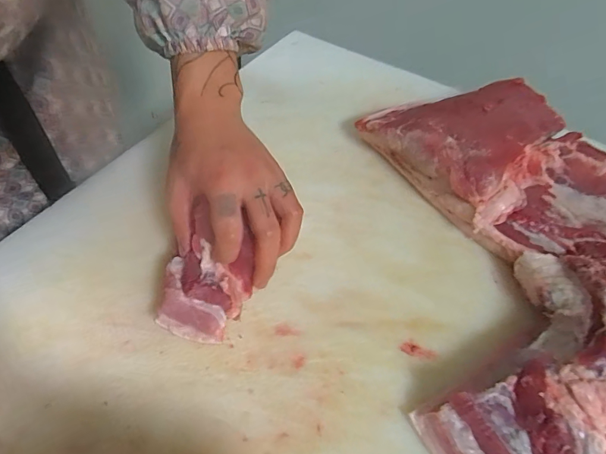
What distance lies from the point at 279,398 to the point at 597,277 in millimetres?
283

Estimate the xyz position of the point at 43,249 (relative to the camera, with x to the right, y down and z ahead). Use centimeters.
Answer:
(-26.1, 2.3, 39.3)

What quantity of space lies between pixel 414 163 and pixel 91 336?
37.1 centimetres

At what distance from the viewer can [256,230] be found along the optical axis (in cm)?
32.9

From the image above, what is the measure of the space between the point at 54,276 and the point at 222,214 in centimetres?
19.2

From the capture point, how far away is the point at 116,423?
29.4cm

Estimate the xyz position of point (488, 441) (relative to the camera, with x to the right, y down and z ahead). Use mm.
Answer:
(126, 147, 286)

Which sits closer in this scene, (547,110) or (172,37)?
(172,37)

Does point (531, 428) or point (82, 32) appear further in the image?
point (82, 32)

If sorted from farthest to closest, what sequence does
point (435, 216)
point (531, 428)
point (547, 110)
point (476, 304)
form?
point (547, 110), point (435, 216), point (476, 304), point (531, 428)

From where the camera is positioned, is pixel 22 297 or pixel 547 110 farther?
pixel 547 110

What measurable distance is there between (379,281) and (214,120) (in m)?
0.217

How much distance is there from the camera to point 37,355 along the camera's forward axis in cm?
31.4

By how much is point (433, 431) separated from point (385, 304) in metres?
0.115

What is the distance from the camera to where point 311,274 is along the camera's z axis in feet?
1.308

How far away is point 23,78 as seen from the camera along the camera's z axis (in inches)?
14.35

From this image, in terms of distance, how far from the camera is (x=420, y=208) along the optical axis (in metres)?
0.463

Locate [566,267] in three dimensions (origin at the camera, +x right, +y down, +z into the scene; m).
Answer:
(0.235, 0.037, 0.379)

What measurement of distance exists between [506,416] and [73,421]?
1.020 ft

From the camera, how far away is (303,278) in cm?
39.5

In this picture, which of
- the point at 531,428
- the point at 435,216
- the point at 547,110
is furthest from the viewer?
the point at 547,110

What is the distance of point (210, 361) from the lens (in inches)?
13.06

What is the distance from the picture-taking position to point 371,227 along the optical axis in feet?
1.433
